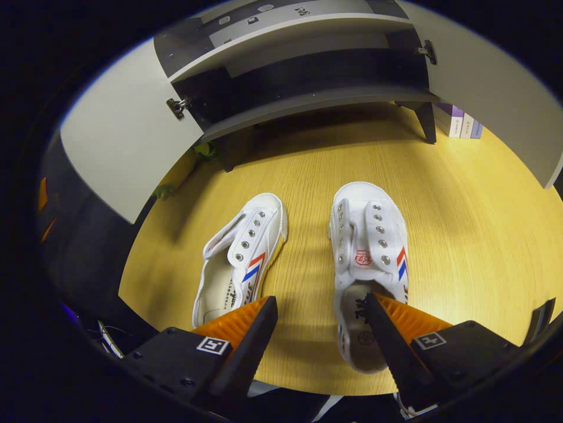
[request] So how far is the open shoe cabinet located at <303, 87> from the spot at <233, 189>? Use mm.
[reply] Estimated: 318 millimetres.
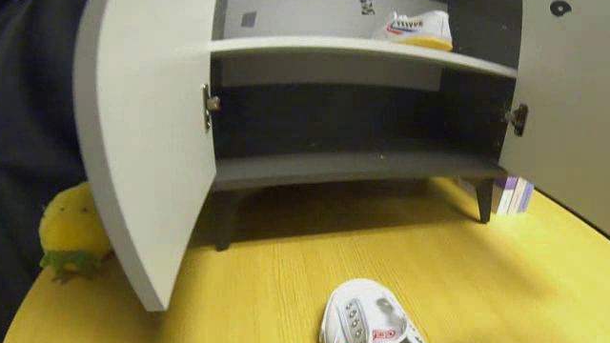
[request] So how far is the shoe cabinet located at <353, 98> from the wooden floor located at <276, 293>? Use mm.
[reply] Estimated: 466 millimetres.
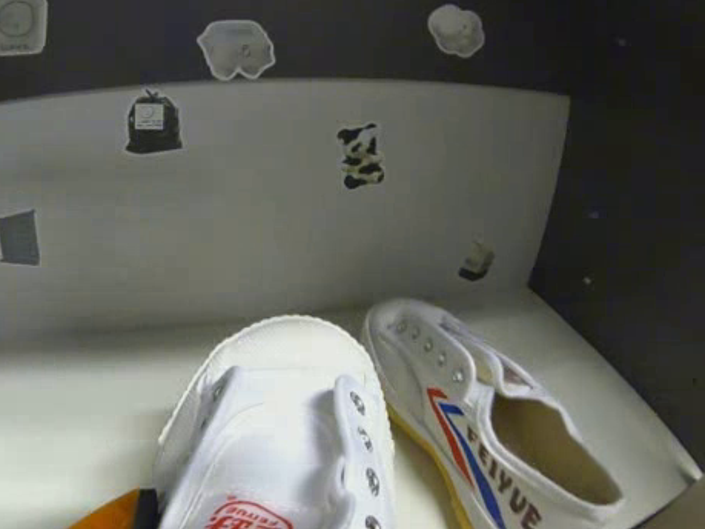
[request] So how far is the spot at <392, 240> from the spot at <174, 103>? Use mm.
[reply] Estimated: 193 millimetres.
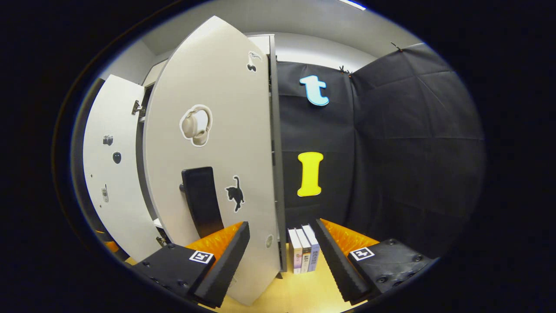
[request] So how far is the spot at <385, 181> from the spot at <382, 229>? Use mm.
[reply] Estimated: 344 millimetres.
